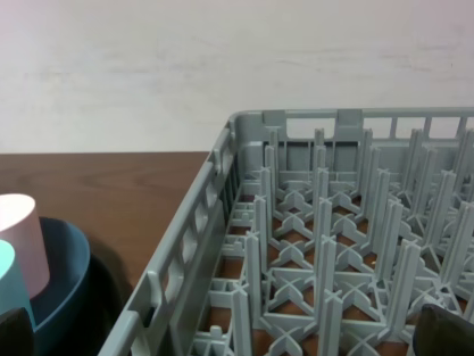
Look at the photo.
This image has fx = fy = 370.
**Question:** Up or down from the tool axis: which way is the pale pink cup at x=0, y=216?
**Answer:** Shift down.

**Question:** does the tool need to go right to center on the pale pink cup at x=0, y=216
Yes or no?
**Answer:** No

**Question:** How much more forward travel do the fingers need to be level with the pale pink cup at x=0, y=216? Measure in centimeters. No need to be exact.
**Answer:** About 21 cm along the axis.

